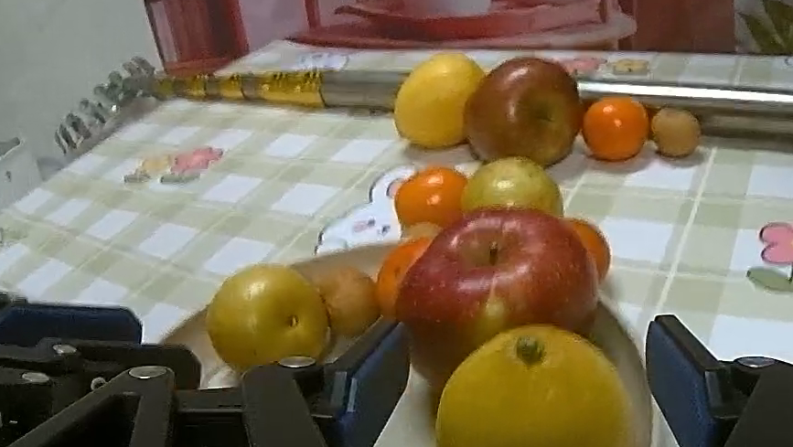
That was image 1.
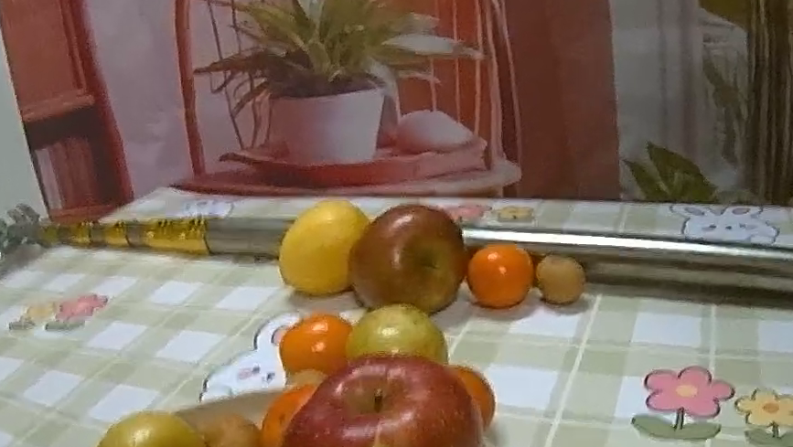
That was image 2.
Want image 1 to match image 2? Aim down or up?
Up.
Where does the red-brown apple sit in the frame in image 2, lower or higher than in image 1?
Lower.
